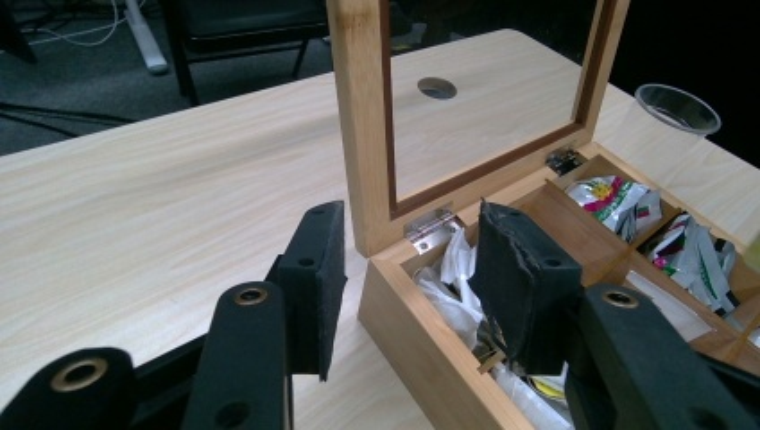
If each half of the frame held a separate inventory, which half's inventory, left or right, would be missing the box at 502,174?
Left
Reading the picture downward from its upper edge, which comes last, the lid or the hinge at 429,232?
The hinge
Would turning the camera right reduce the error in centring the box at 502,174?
Yes
